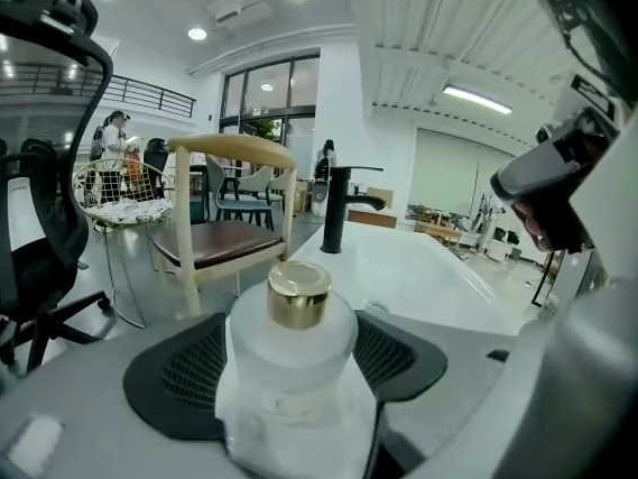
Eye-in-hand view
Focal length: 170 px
- breadth of the gold cap (inches): 1
- real distance the faucet located at x=338, y=199 to the gold cap located at x=298, y=286 (inches): 11
- the faucet/the frosted white bottle farther from lens: faucet
